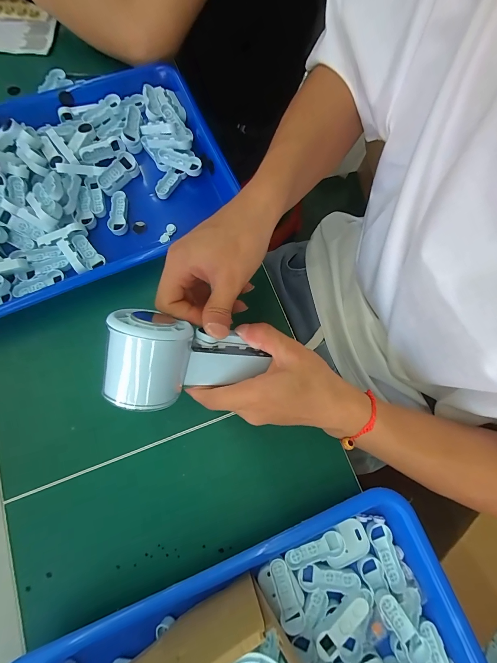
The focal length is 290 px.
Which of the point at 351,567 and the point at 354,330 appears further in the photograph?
the point at 354,330

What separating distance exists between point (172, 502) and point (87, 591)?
0.088 metres

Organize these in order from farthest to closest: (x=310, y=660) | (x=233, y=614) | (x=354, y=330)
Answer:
(x=354, y=330), (x=310, y=660), (x=233, y=614)

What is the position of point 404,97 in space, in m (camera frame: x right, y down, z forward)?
(0.118, -0.177, 0.216)

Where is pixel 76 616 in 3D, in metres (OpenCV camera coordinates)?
(-0.134, 0.222, 0.222)

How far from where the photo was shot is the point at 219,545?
24.5cm

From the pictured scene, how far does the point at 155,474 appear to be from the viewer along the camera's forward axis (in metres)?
0.260

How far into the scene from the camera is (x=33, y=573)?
9.20 inches

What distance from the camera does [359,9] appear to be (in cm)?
22.5

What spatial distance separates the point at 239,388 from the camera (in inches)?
8.58

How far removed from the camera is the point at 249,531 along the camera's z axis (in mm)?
244

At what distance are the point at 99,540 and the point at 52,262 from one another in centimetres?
26.6

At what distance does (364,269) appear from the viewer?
301 millimetres

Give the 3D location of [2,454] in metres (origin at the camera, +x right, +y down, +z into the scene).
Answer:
(-0.220, 0.110, 0.255)

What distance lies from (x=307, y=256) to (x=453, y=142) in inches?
9.30

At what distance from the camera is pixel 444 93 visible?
0.588 feet

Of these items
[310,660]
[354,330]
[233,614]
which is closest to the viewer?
[233,614]

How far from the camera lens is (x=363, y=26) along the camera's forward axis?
225 mm

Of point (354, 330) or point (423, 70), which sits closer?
point (423, 70)

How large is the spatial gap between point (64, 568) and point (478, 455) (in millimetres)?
352

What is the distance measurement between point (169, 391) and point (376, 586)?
23.2cm

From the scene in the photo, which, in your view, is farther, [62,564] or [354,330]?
[354,330]

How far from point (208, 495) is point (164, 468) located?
47 mm
